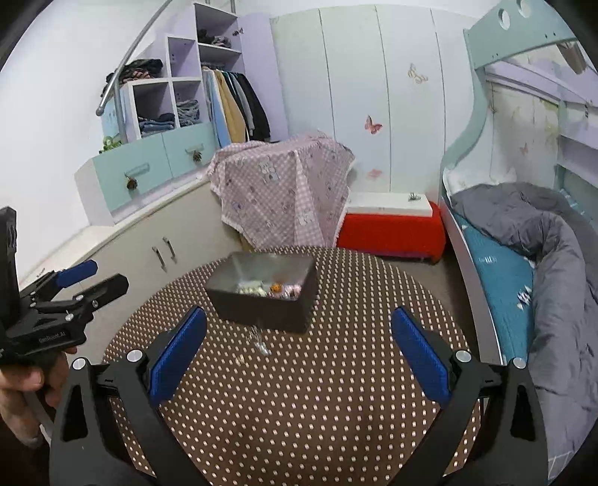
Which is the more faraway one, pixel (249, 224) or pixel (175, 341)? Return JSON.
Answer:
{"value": "pixel (249, 224)"}
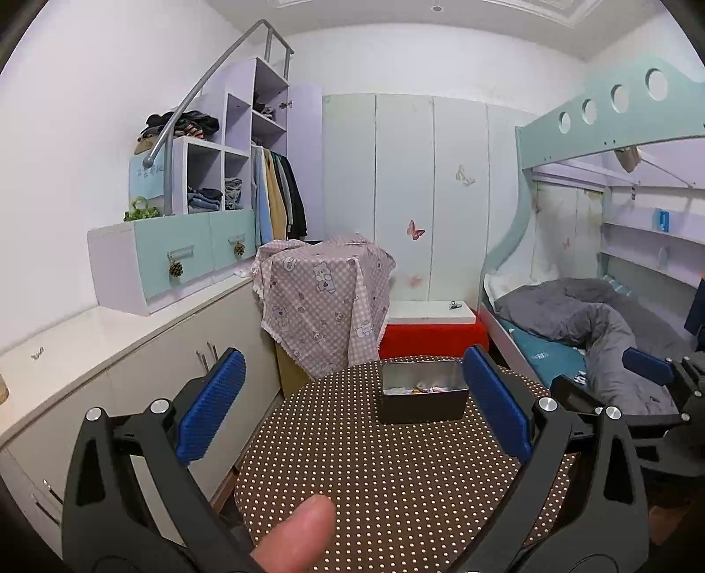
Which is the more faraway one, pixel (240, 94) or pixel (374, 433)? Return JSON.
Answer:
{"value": "pixel (240, 94)"}
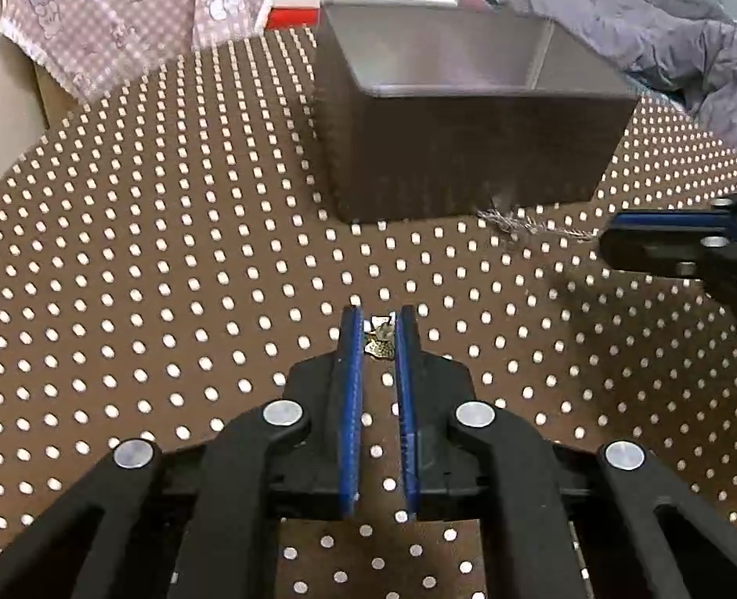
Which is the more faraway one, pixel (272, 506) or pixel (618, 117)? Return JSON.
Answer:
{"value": "pixel (618, 117)"}
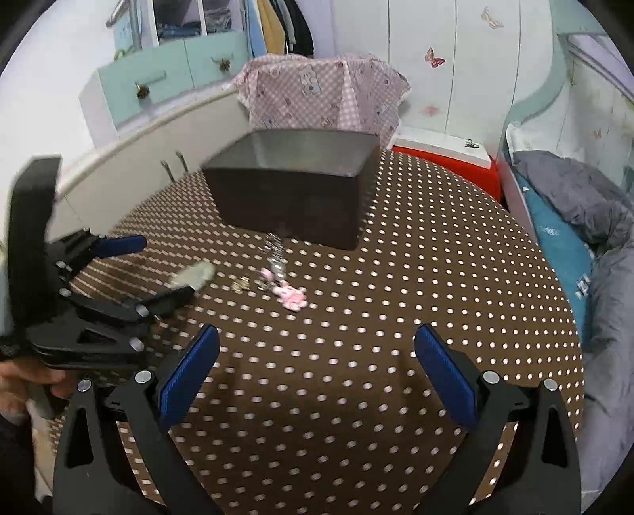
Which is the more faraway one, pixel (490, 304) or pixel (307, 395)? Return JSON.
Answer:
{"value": "pixel (490, 304)"}
